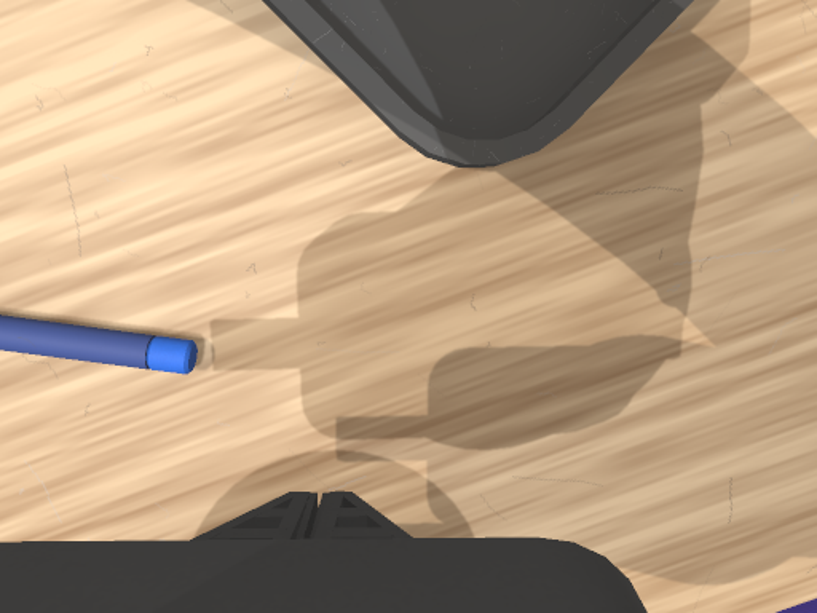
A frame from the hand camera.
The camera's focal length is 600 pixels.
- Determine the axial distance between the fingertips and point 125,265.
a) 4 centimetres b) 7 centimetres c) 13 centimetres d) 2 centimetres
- b)
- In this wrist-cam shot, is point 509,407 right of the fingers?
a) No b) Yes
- b)
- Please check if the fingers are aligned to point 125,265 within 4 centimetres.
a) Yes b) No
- b)
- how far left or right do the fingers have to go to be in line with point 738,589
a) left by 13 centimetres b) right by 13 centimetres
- b)
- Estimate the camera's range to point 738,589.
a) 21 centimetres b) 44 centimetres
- a)
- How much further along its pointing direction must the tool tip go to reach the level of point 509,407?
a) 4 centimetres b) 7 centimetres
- b)
